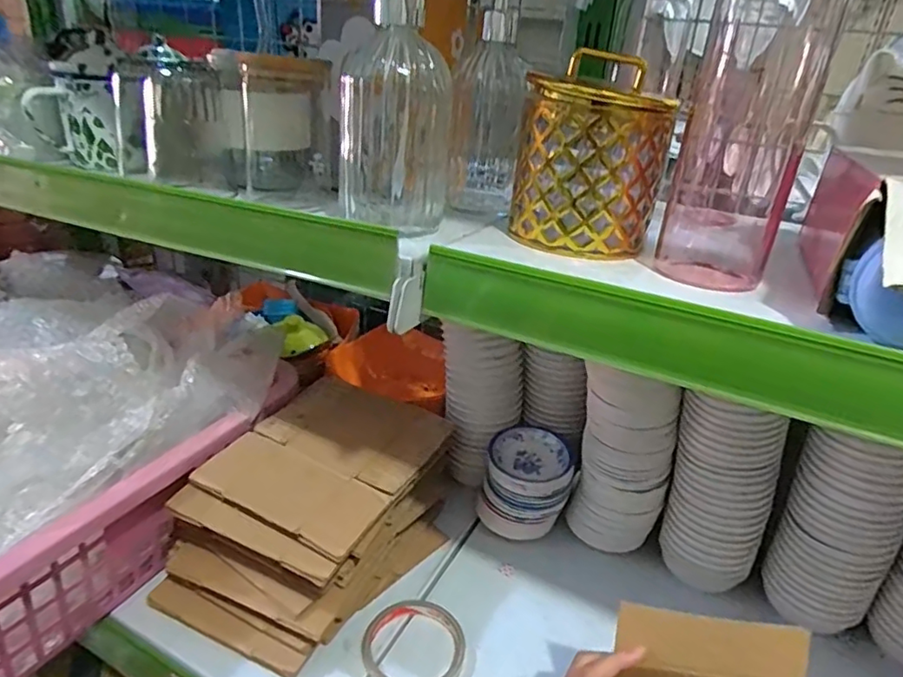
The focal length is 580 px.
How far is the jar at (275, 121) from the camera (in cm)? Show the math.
Endpoints: (267, 54), (267, 192)
True size ~ 11.0 cm
Apparent size = 192 - 54 = 138 px
Distance = focal length * true size / apparent size = 580 * 11.0 / 138 = 46.2 cm
